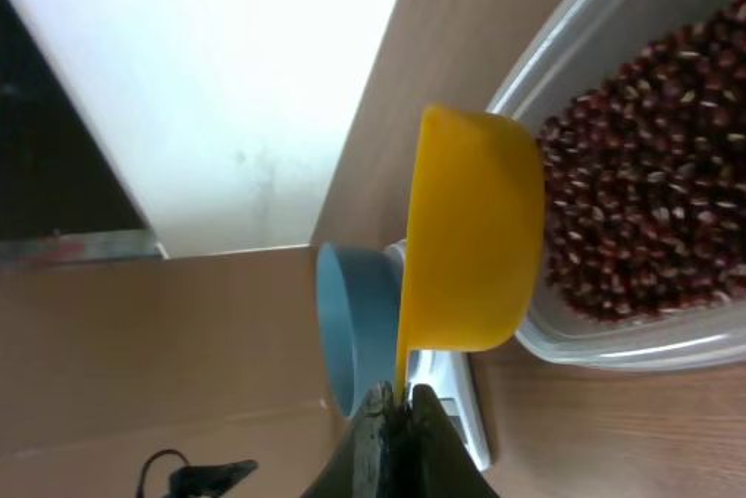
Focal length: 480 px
is the yellow scoop thinner than 1 centimeter across
Reply YES or NO.
NO.
Depth of the white scale from the viewer?
Approximately 42.8 centimeters.
need distance the white scale located at (x=439, y=370) to the yellow scoop located at (x=476, y=201)
Approximately 35.4 centimeters.
Measure the yellow scoop for me, longest side.
Approximately 5.4 centimeters.
Range to the yellow scoop?
Approximately 9.9 centimeters.
